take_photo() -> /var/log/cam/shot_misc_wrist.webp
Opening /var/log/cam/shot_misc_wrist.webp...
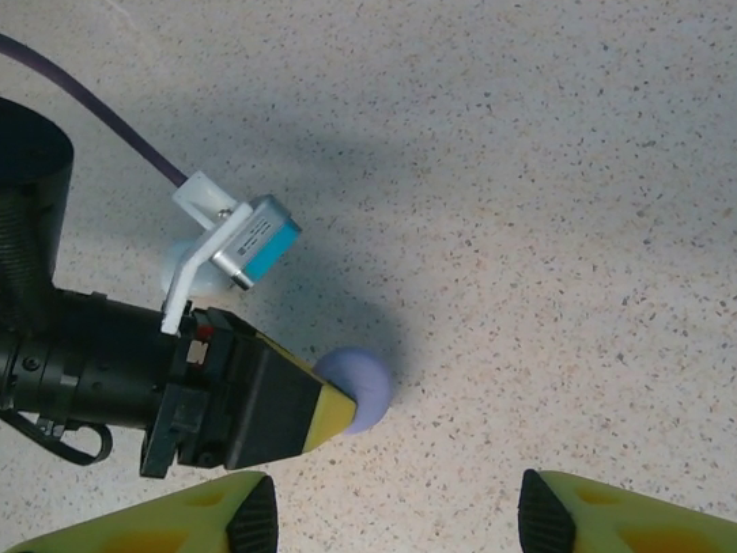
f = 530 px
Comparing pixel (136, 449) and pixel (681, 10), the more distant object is pixel (136, 449).
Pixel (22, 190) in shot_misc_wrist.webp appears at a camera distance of 0.175 m.
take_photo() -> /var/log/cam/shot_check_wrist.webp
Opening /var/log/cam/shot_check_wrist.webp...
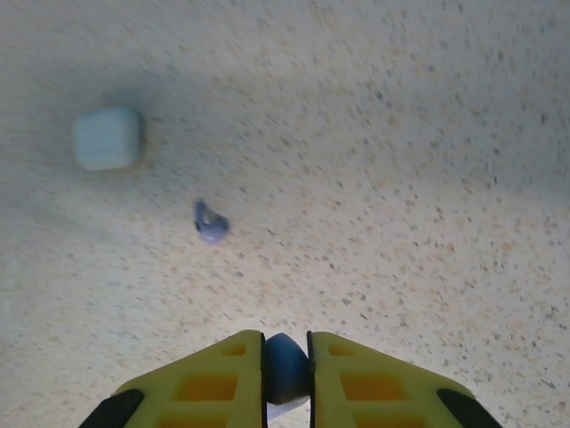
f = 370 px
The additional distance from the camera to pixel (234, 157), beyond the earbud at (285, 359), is 0.151 m.
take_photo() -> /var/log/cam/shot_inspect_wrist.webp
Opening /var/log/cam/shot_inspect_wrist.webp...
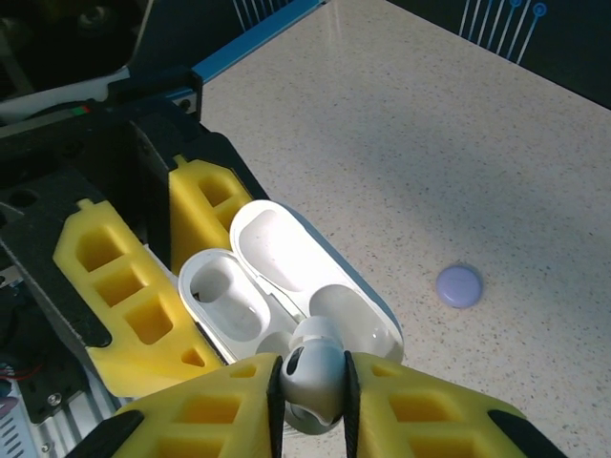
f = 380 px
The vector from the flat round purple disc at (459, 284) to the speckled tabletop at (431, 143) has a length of 0.221 m.
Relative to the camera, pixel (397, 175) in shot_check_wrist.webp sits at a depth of 0.193 m.
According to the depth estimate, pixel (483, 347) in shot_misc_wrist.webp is 0.314 m from the camera.
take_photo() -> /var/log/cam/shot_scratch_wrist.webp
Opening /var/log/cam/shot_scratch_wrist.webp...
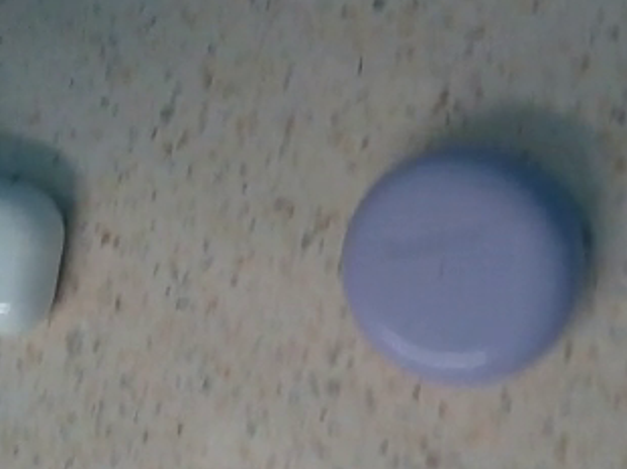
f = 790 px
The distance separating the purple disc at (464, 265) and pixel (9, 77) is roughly 0.158 m.
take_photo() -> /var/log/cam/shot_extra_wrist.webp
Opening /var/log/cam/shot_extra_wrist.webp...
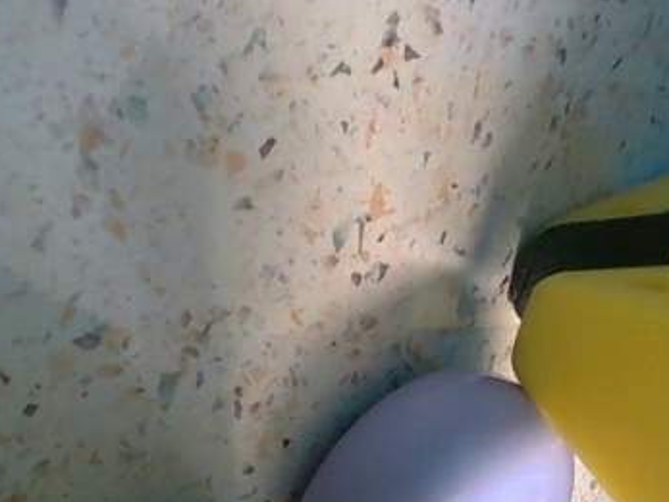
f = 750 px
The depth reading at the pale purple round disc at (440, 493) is 0.091 m.
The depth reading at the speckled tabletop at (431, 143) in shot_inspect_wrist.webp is 0.535 m.
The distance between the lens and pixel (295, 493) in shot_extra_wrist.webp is 0.100 m.
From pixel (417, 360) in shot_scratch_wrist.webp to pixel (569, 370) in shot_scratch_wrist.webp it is 0.032 m.
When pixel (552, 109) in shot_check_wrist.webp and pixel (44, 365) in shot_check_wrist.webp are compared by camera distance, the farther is pixel (44, 365) in shot_check_wrist.webp.
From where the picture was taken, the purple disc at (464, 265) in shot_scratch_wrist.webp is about 0.158 m away.
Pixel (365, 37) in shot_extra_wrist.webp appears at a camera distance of 0.084 m.
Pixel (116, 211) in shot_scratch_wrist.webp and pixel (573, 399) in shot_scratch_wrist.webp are 0.130 m apart.
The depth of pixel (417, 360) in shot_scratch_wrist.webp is 0.163 m.
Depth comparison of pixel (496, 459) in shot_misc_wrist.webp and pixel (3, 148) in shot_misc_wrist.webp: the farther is pixel (496, 459) in shot_misc_wrist.webp.
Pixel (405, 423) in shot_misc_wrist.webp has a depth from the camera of 0.319 m.
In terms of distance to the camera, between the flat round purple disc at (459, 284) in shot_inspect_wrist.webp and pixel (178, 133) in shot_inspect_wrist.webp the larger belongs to the flat round purple disc at (459, 284) in shot_inspect_wrist.webp.
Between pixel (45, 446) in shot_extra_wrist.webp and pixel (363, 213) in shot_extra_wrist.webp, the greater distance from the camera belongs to pixel (363, 213) in shot_extra_wrist.webp.
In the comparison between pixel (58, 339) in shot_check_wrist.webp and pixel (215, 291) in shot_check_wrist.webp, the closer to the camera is pixel (215, 291) in shot_check_wrist.webp.
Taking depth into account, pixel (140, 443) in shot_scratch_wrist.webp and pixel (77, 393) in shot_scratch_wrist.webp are 0.026 m apart.
